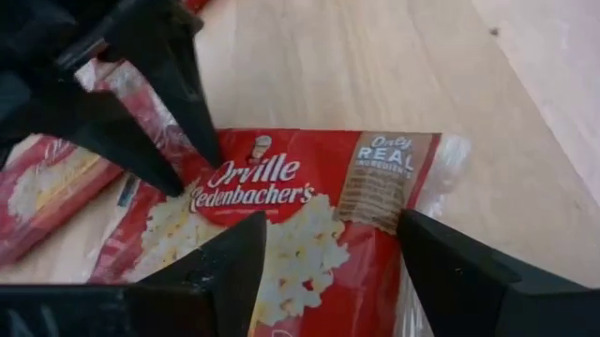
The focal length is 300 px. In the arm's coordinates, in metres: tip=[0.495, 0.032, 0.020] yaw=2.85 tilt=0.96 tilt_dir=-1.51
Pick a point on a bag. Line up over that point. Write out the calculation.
Bag: pixel (300, 206)
Spot straight below the gripper: (336, 226)
Error right in the image ~ -0.015 m
Error up in the image ~ 0.011 m
Image right, in the arm's axes = (cos(yaw), sin(yaw)) = (cos(2.85), sin(2.85)) = (-0.958, 0.287)
Image up, in the arm's axes = (-sin(yaw), cos(yaw)) = (-0.287, -0.958)
Move = error right * image right + error up * image up = -0.015 * (-0.958, 0.287) + 0.011 * (-0.287, -0.958) = (0.011, -0.015) m
Target = tip + move = (0.495, 0.032) + (0.011, -0.015) = (0.506, 0.017) m
Distance to move = sqrt(0.011**2 + (-0.015)**2) = 0.019 m
Already lined up (within 0.02 m)? 0.019 < 0.02, so yes
